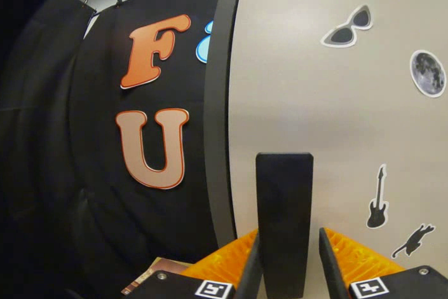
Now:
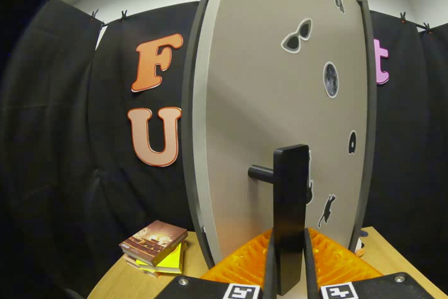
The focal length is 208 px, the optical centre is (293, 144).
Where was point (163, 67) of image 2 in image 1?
[163, 56]
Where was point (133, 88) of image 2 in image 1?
[122, 83]
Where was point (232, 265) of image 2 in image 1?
on the gripper
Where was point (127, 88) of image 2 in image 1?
[115, 85]
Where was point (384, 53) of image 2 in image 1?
hidden
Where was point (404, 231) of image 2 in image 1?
hidden
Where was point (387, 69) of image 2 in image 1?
hidden
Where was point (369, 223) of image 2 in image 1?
hidden
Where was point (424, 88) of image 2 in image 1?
hidden
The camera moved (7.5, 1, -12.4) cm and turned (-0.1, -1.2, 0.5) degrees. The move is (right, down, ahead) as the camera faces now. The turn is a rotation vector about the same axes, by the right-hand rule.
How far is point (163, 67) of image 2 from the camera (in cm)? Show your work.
Same point in image 1: (163, 56)
Lens distortion: too large to triangulate
Estimated depth ≈ 71.2 cm
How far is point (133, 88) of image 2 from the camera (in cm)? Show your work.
Same point in image 1: (122, 83)
Lens distortion: too large to triangulate
Estimated depth ≈ 71.5 cm
